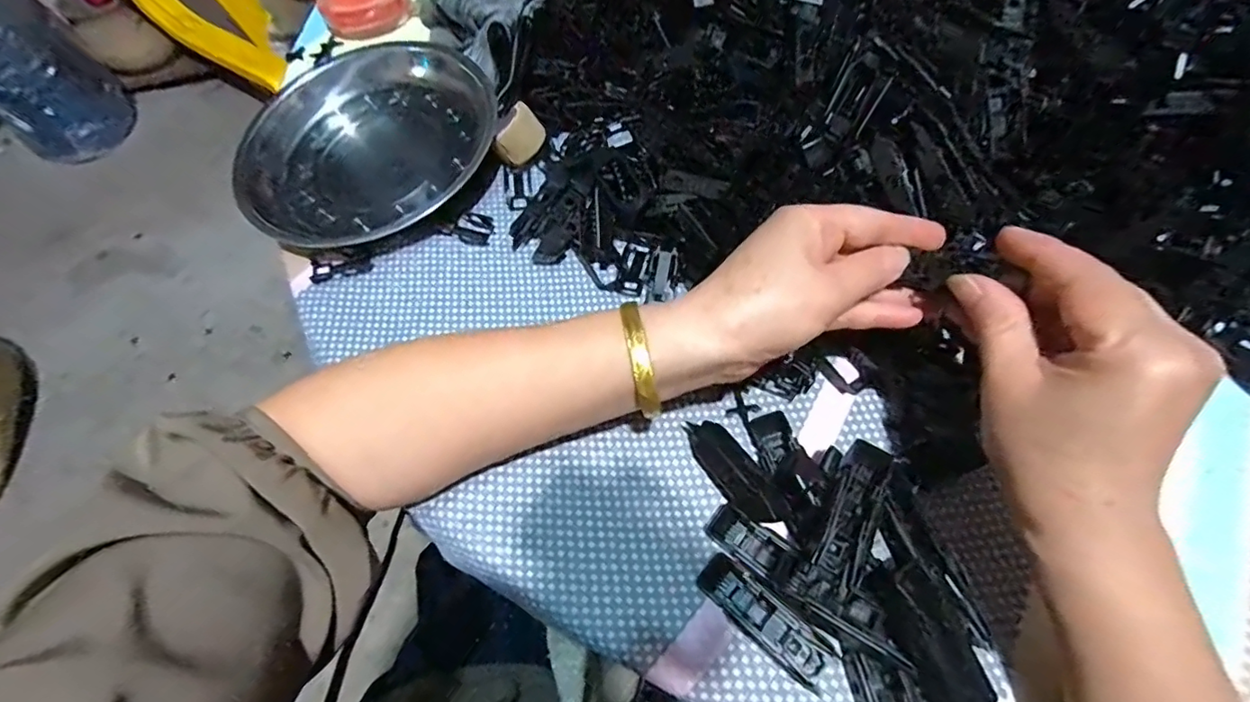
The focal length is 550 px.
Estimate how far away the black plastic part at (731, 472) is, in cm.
28.7
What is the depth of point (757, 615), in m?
0.246
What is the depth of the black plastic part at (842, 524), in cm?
24.5
